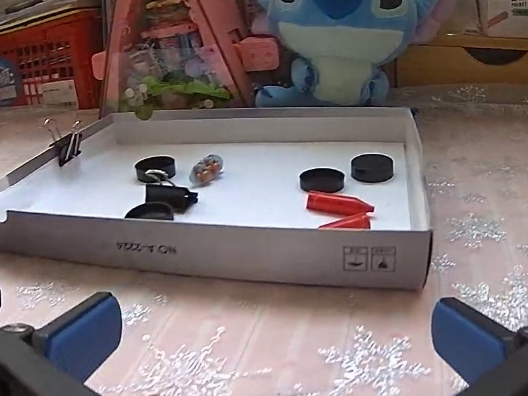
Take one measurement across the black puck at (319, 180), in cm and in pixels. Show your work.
Physical span: about 3.3 cm
Edge pixels: (299, 180), (344, 180)
Span in the image = 344 - 299 = 45 px
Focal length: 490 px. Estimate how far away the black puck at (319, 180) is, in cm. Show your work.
Distance from the camera = focal length * physical span / span in the image = 490 * 3.3 / 45 = 35.9 cm
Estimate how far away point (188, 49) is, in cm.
49.9
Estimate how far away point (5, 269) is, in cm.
27.8
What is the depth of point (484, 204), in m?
0.323
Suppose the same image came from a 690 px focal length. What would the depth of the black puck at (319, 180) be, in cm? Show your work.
Distance from the camera = focal length * physical span / span in the image = 690 * 3.3 / 45 = 50.6 cm
